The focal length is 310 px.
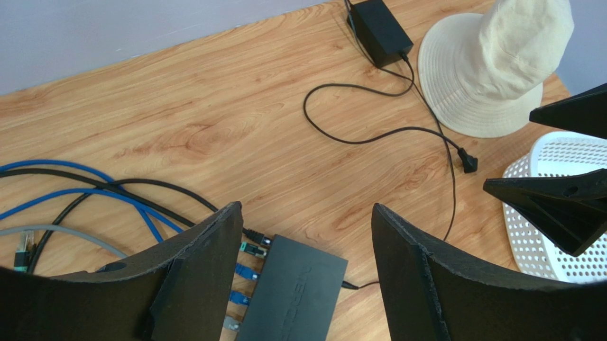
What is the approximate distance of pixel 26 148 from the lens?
1.230 feet

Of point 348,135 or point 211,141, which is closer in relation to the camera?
point 211,141

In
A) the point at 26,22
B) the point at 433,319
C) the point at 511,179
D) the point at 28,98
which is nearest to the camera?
the point at 433,319

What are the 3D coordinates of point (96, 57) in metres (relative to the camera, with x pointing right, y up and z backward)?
(-0.281, 0.155, -0.406)

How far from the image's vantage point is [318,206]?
428mm

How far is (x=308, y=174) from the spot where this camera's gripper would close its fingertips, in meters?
0.289

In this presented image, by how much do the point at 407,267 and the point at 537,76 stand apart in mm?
480

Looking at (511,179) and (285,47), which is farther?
(285,47)

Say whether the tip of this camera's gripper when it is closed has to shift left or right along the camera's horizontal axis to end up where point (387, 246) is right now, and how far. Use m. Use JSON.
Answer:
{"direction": "right", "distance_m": 0.032}

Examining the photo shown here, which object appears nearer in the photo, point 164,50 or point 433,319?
point 433,319

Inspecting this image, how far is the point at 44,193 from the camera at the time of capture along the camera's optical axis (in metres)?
0.365

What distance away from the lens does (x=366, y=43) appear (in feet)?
1.658

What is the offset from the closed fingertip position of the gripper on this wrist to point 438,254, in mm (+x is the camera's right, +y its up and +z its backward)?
(38, -4, 62)

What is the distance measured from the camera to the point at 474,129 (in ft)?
1.666

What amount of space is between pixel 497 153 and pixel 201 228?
542 mm

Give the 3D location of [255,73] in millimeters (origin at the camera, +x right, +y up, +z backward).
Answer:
(-79, 152, -465)

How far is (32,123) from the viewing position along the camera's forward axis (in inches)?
15.13

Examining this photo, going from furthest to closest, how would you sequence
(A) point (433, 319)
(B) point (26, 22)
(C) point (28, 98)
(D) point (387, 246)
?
(C) point (28, 98), (B) point (26, 22), (D) point (387, 246), (A) point (433, 319)

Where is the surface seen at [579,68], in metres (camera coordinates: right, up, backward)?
(0.530, 0.205, -0.595)

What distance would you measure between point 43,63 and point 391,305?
48.4 cm

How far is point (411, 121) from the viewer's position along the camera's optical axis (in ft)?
1.629

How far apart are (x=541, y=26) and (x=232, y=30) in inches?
17.65

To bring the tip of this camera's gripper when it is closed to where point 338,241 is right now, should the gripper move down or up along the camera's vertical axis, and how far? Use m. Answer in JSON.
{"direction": "down", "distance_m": 0.074}

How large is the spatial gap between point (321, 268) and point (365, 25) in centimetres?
37.7

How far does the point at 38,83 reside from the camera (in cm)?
39.7

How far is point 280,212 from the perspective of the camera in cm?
41.5

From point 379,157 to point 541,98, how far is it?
0.362 meters
